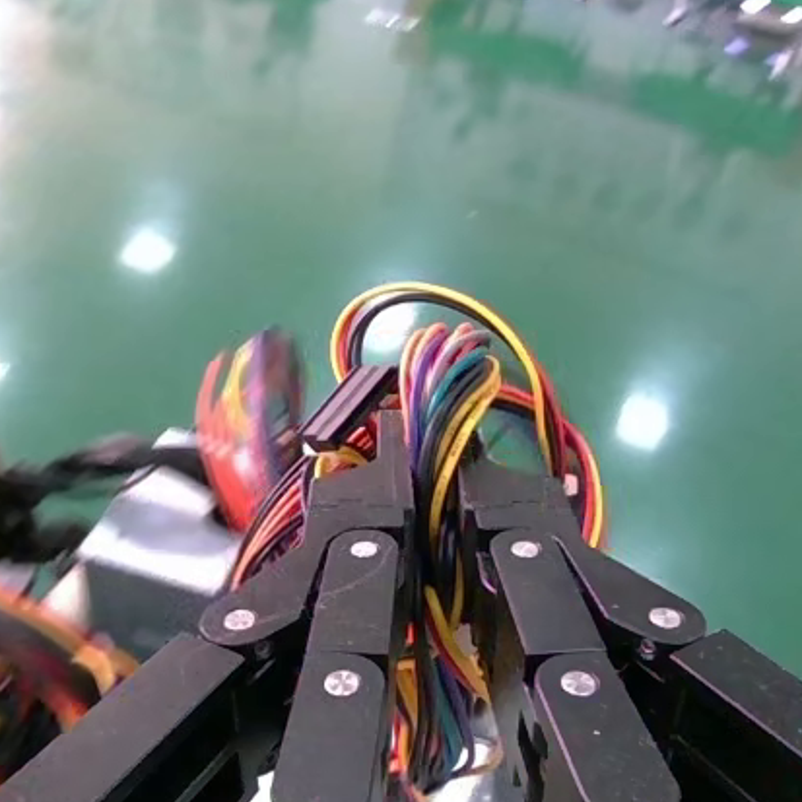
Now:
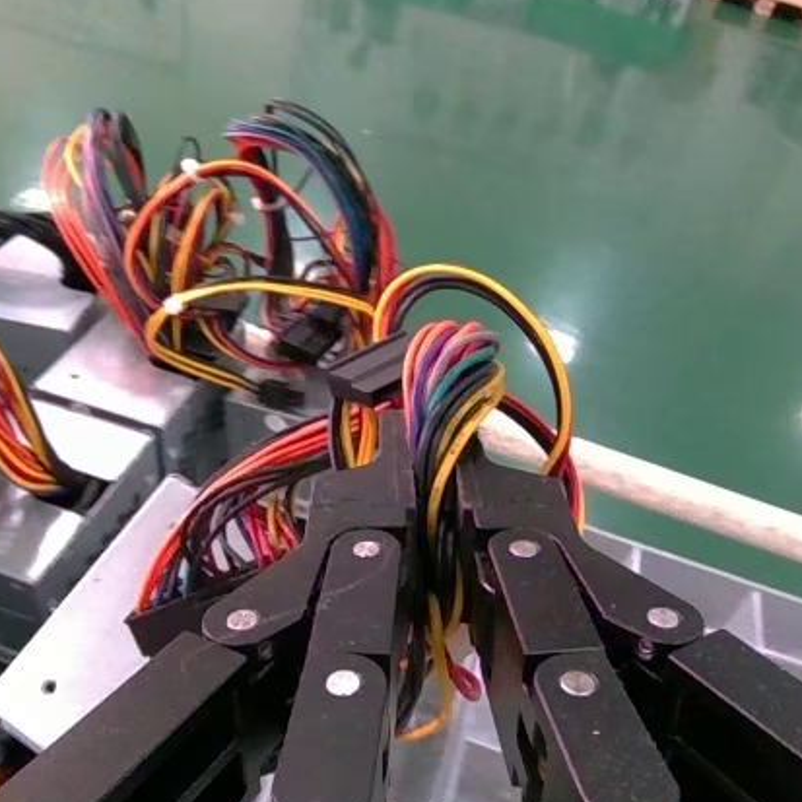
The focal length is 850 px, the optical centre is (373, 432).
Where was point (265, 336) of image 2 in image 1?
hidden
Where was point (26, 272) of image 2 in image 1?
[169, 508]
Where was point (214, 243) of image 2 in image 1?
hidden
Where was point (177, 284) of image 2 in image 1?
hidden
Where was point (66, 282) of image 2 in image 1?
[212, 519]
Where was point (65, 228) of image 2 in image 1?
[219, 485]
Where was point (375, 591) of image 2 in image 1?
on the gripper
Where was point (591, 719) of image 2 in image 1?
on the gripper
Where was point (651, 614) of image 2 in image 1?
on the gripper
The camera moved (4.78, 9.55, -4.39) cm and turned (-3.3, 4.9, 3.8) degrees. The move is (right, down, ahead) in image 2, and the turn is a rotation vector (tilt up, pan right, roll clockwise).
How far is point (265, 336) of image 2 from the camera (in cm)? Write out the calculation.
In image 1: hidden, so can't triangulate
Estimated depth: about 38.0 cm
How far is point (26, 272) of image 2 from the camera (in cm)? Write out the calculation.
In image 1: (169, 508)
Lens distortion: small
Corrected for the turn = (169, 508) rotated by (3.3, -4.9, -3.8) degrees = (95, 476)
Disparity in y = 476 - 272 = 204 px
Pixels from centre = 476 - 432 = 44 px
Depth = (focal length * move down - pixels from centre * move ahead) / disparity = (850 * 9.55 - 44 * (-4.39)) / 204 = (8117.5 - (-193.16)) / 204 = 8310.66 / 204 = 40.7 cm
